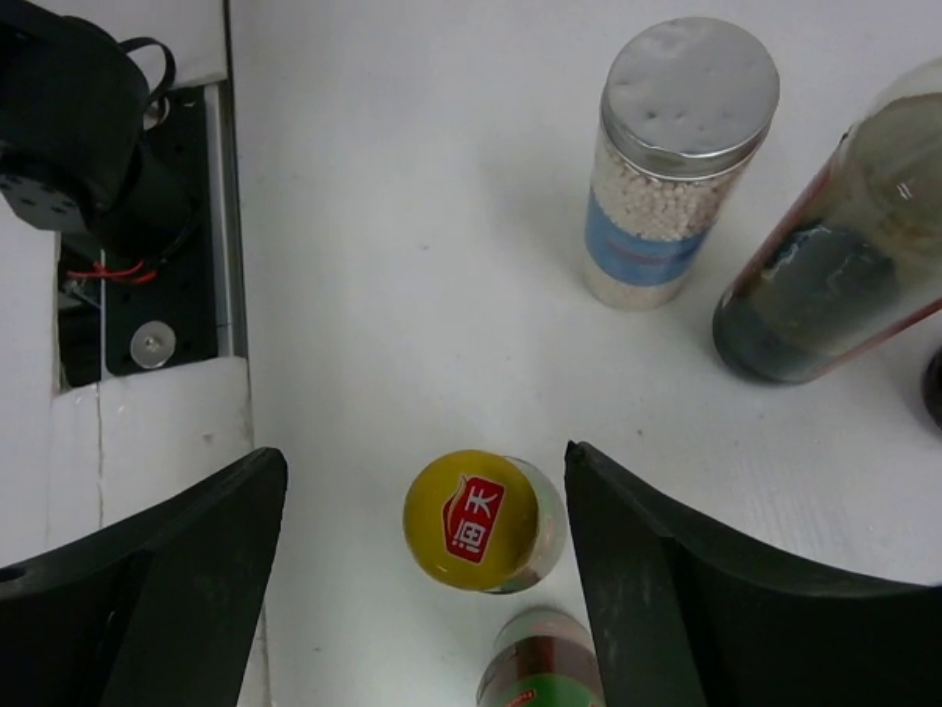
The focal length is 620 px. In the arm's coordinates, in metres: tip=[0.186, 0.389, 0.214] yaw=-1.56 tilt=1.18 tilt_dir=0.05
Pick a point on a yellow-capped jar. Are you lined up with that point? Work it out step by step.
Yellow-capped jar: at (485, 523)
Where the gripper would land if lowered vertically: (425, 459)
Offset right in the image ≈ 0.014 m
Offset up in the image ≈ -0.016 m
Image right, in the arm's axes = (cos(yaw), sin(yaw)) = (cos(-1.56), sin(-1.56)) = (0.011, -1.000)
Image up, in the arm's axes = (-sin(yaw), cos(yaw)) = (1.000, 0.011)
Move = offset right · image right + offset up · image up = 0.014 · (0.011, -1.000) + (-0.016) · (1.000, 0.011) = (-0.016, -0.014) m
Goal = tip + move = (0.186, 0.389) + (-0.016, -0.014) = (0.170, 0.375) m
Length of the move = √((-0.016)² + (-0.014)²) = 0.021 m
Lined up (within 0.02 m)? 0.021 ≥ 0.02, so no
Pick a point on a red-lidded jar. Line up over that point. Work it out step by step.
Red-lidded jar: at (541, 701)
Where the gripper would land if lowered vertically: (425, 459)
Offset right in the image ≈ 0.025 m
Offset up in the image ≈ -0.063 m
Image right, in the arm's axes = (cos(yaw), sin(yaw)) = (cos(-1.56), sin(-1.56)) = (0.011, -1.000)
Image up, in the arm's axes = (-sin(yaw), cos(yaw)) = (1.000, 0.011)
Move = offset right · image right + offset up · image up = 0.025 · (0.011, -1.000) + (-0.063) · (1.000, 0.011) = (-0.063, -0.026) m
Goal = tip + move = (0.186, 0.389) + (-0.063, -0.026) = (0.123, 0.363) m
Length of the move = √((-0.063)² + (-0.026)²) = 0.068 m
Lined up to begin with (within 0.02 m)? 0.068 ≥ 0.02, so no
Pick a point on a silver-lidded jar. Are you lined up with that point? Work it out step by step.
Silver-lidded jar: at (690, 94)
Where the gripper would land if lowered vertically: (425, 459)
Offset right in the image ≈ 0.086 m
Offset up in the image ≈ 0.125 m
Image right, in the arm's axes = (cos(yaw), sin(yaw)) = (cos(-1.56), sin(-1.56)) = (0.011, -1.000)
Image up, in the arm's axes = (-sin(yaw), cos(yaw)) = (1.000, 0.011)
Move = offset right · image right + offset up · image up = 0.086 · (0.011, -1.000) + 0.125 · (1.000, 0.011) = (0.126, -0.085) m
Goal = tip + move = (0.186, 0.389) + (0.126, -0.085) = (0.312, 0.304) m
Length of the move = √(0.126² + (-0.085)²) = 0.152 m
Lined up (within 0.02 m)? 0.152 ≥ 0.02, so no
